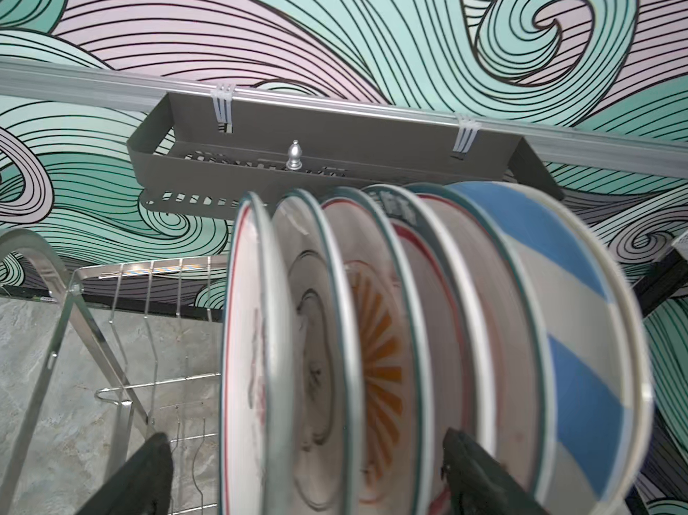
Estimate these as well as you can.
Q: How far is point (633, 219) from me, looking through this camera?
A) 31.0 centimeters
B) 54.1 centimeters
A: B
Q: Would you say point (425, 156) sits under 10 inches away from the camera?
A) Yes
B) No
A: B
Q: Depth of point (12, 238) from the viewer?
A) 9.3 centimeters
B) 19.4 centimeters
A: B
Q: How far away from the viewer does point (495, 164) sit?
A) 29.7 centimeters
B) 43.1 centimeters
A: B
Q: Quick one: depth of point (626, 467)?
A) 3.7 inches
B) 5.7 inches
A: B
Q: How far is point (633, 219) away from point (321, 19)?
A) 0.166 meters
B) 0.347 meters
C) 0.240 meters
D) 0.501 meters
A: D
